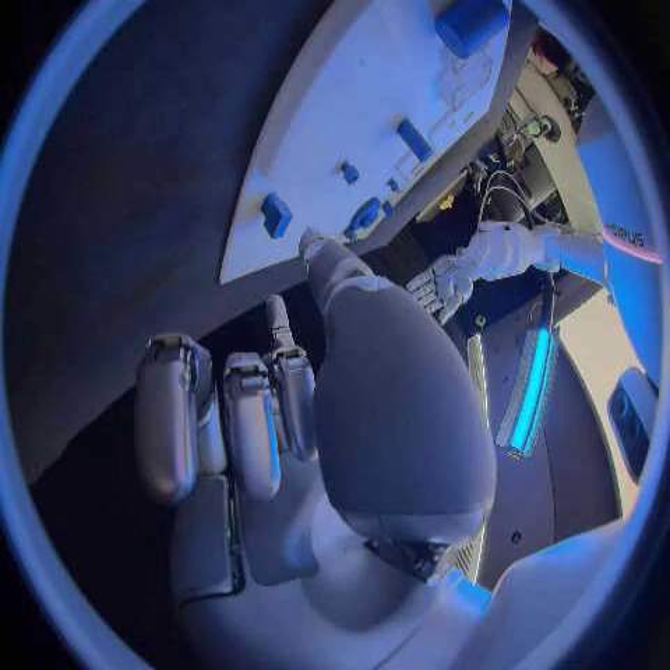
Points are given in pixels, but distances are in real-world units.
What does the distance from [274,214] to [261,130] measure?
0.054 meters

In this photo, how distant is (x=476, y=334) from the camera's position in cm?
231.9

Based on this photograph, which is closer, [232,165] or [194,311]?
[232,165]

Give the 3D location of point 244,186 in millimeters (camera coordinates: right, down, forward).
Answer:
(-60, -85, 111)

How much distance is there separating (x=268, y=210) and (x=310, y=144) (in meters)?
0.054

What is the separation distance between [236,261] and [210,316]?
0.298 feet

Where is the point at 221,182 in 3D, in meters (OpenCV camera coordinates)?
(-0.072, -0.082, 0.098)

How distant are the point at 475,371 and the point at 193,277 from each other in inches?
104.20

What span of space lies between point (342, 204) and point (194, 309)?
21.2 centimetres

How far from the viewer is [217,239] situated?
137 mm

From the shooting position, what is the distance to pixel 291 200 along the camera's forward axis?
0.155 m

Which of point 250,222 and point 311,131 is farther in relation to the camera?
point 250,222

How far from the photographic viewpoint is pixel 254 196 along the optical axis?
0.407 ft

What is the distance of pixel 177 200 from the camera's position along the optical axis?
0.271 ft

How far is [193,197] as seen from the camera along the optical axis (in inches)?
3.55

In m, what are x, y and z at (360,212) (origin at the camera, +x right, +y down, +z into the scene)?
(0.051, -0.157, 0.277)

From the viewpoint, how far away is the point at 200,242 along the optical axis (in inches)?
4.88

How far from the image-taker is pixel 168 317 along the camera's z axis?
15.4 cm

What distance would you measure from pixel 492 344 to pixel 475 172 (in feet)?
5.824

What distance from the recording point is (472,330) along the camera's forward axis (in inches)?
93.39

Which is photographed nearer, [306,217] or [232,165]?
[232,165]
